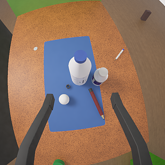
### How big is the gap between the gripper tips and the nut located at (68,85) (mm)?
Approx. 238 millimeters

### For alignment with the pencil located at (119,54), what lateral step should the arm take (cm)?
18.2 centimeters to the right

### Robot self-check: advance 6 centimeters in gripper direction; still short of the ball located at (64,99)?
Yes

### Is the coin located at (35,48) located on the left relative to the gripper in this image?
Yes

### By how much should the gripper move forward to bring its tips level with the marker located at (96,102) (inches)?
Approx. 4.6 inches

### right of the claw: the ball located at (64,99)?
No

